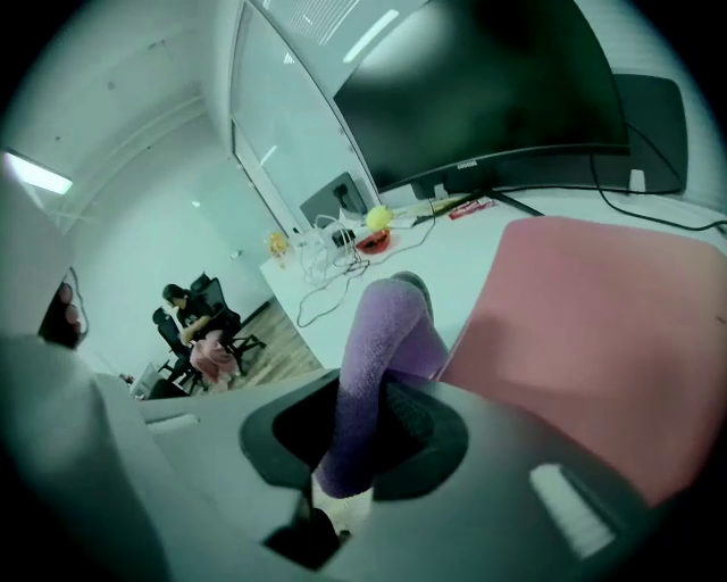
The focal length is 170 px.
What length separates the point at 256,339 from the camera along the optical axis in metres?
2.211

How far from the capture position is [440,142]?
30.8 centimetres

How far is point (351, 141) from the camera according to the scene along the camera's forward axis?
2.082ft

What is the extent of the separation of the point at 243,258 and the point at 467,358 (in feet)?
10.305

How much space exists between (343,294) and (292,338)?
1.873m

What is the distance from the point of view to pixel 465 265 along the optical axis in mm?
247

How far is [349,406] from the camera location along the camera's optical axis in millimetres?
84

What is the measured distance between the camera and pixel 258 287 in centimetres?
272.5

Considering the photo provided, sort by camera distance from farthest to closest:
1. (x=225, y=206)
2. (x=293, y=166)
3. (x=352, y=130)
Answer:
(x=225, y=206), (x=293, y=166), (x=352, y=130)

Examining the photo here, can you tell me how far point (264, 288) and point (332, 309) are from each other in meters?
2.941

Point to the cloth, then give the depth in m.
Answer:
(391, 330), 0.091 m

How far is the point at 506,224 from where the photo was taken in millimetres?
265

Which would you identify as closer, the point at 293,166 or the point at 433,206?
the point at 433,206

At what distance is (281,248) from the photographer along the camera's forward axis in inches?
31.22

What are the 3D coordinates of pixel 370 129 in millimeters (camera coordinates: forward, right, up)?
(404, 28, 465)

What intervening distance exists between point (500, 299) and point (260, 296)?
3.243 m

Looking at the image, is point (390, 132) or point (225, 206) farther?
point (225, 206)

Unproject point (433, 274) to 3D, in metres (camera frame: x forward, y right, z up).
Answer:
(0.269, 0.117, 0.020)
